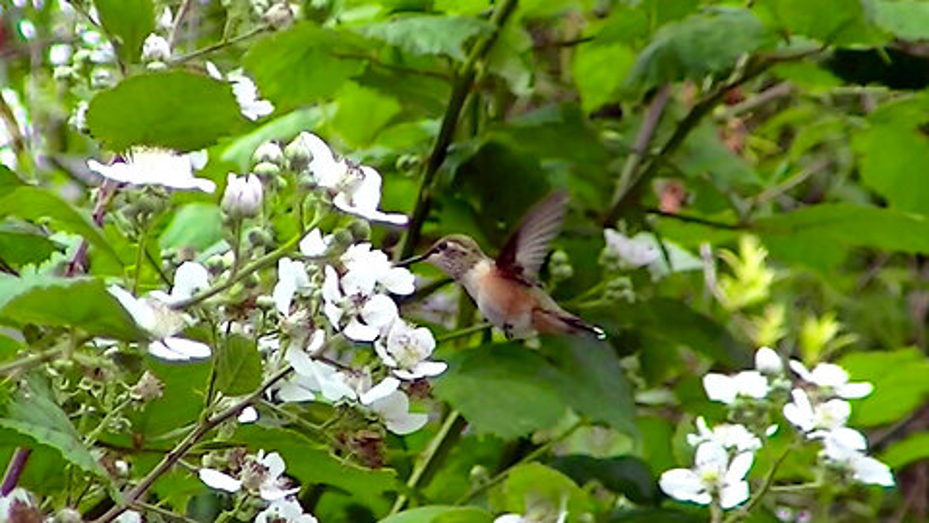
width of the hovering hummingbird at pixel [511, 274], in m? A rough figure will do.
roughly 0.05 meters
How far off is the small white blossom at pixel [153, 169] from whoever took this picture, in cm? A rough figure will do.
roughly 63 centimeters
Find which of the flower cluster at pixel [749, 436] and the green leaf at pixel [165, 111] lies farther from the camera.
the flower cluster
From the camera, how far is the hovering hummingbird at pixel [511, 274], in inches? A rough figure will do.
roughly 31 inches
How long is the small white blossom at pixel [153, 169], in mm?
roughly 33 millimeters
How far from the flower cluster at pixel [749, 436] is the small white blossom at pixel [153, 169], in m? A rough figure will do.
roughly 0.23 meters
